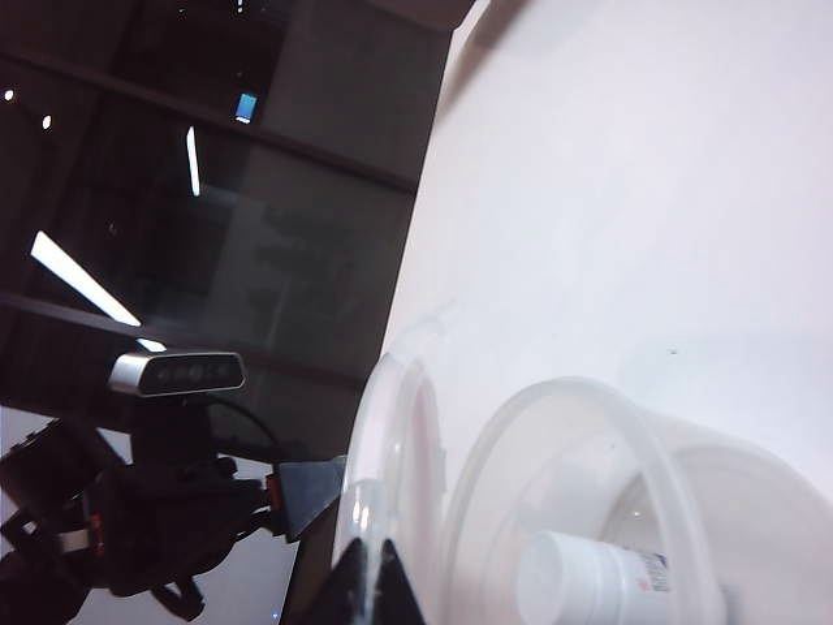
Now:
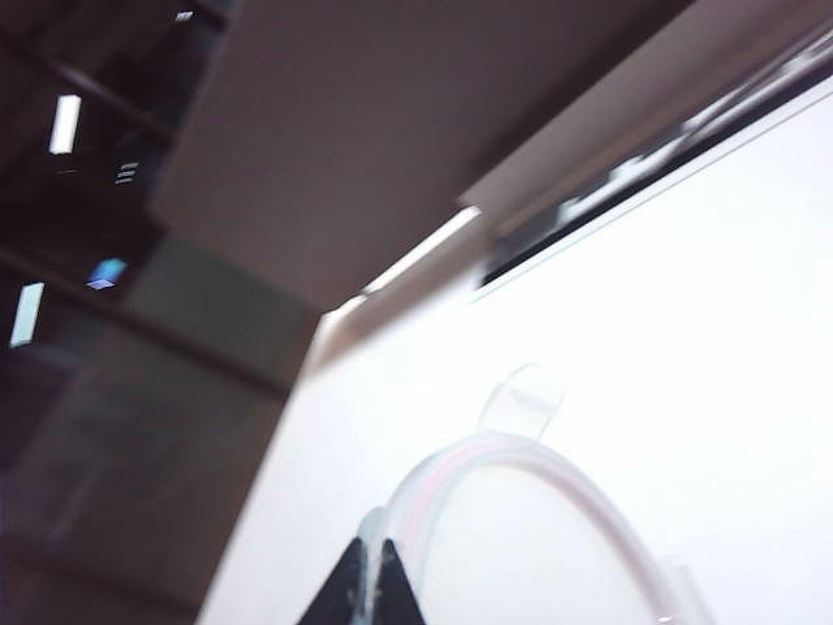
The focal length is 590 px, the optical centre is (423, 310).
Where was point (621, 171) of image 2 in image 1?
out of view
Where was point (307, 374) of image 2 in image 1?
[438, 114]
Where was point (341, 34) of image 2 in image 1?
out of view
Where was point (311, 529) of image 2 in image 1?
[460, 253]
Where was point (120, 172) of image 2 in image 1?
out of view
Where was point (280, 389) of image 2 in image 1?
hidden
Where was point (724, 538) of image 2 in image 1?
out of view
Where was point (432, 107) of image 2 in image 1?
out of view
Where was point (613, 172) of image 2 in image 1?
out of view
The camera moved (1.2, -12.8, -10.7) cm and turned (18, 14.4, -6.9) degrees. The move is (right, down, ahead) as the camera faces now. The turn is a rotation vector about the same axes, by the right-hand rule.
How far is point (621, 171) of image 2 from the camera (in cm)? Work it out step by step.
Match in image 1: out of view, so can't triangulate
Depth by eye: about 51.2 cm
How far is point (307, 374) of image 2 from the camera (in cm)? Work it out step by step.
Match in image 1: (438, 114)
Lens distortion: small
Corrected for the turn = (438, 114) rotated by (-18, -14.4, 6.9) degrees = (302, 299)
Disparity in y = 299 - 374 = -75 px
Pixels from centre = 299 - 310 = -11 px
Depth = (focal length * move down - pixels from centre * move ahead) / disparity = (590 * (-12.8) - (-11) * (-10.7)) / (-75) = (-7552 - 117.7) / (-75) = -7669.7 / (-75) = 102.3 cm
